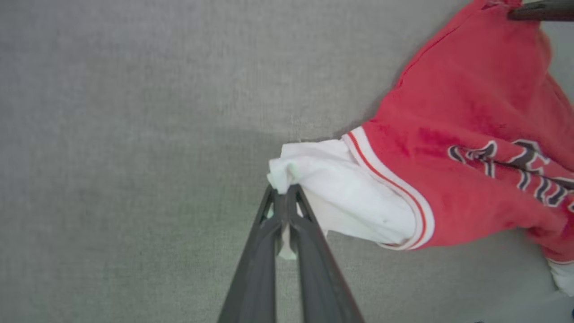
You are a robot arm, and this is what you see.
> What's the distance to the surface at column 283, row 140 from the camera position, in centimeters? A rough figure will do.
Around 16 cm.
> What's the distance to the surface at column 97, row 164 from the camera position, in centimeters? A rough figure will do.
Around 13 cm.
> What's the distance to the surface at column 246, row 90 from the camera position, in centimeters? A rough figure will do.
Around 16 cm.
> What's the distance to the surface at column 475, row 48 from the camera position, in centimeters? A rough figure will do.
Around 21 cm.
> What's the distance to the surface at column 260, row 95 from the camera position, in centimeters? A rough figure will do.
Around 16 cm.
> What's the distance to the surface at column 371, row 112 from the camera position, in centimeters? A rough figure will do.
Around 18 cm.
